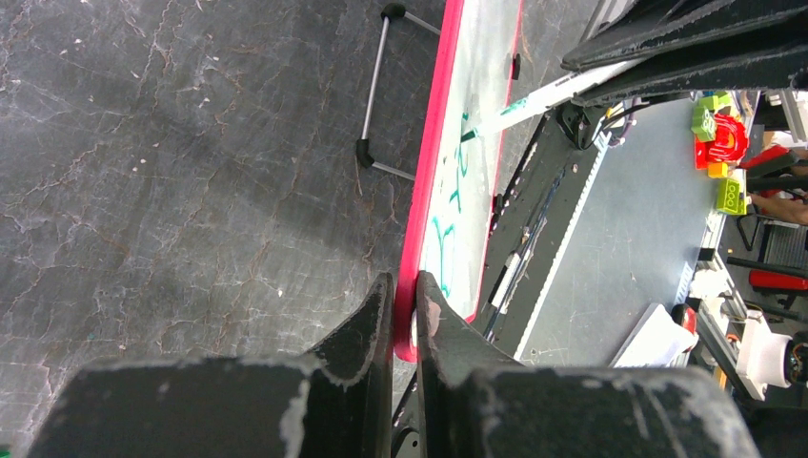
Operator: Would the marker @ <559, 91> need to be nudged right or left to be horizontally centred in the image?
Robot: left
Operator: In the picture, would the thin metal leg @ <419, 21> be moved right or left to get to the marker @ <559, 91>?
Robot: right
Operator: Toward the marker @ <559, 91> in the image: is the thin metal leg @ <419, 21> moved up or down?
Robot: down
